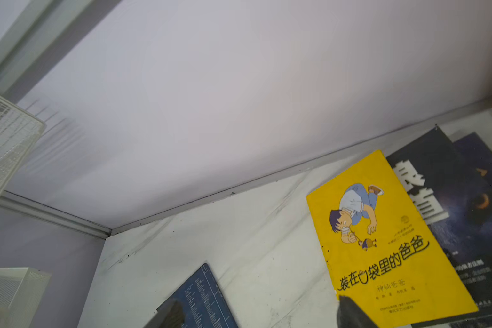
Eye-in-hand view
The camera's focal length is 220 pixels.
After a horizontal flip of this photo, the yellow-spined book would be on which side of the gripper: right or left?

left

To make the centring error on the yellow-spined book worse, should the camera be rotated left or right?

left

